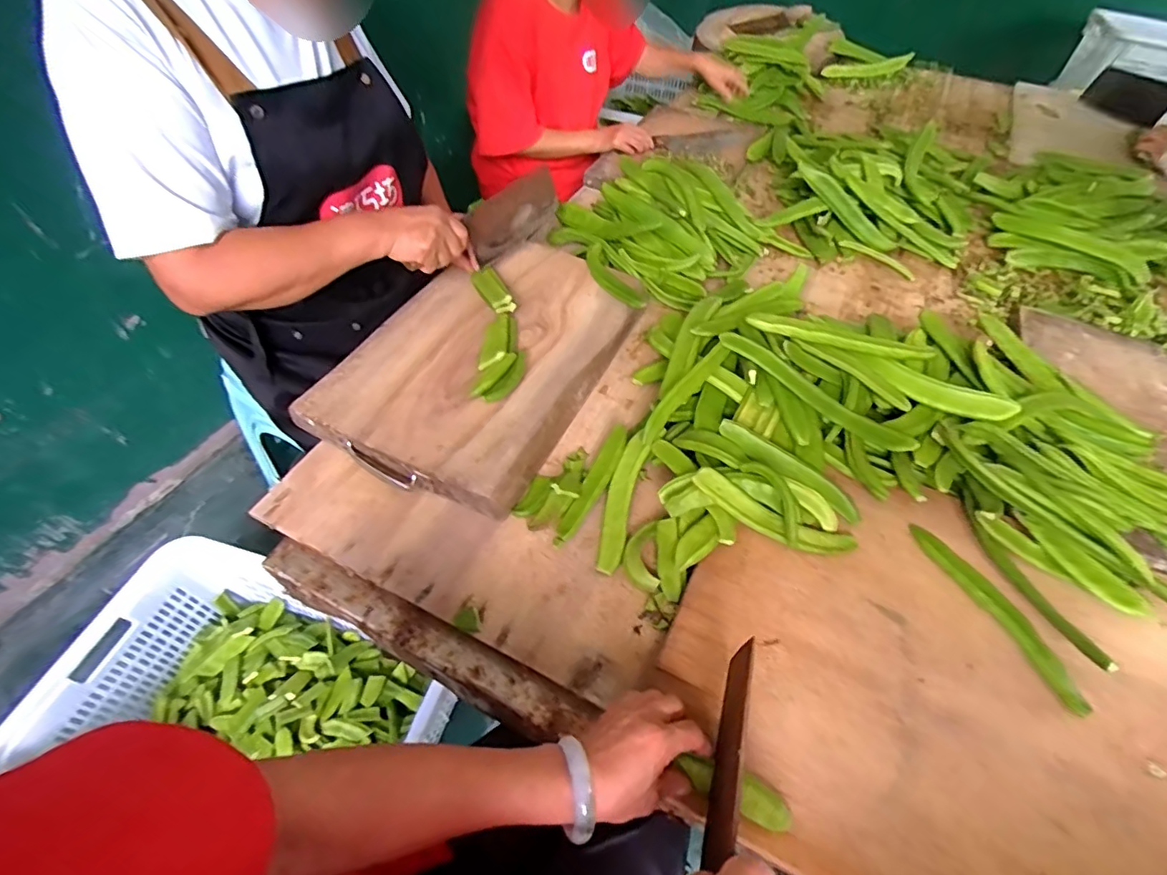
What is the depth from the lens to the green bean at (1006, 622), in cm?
54.5
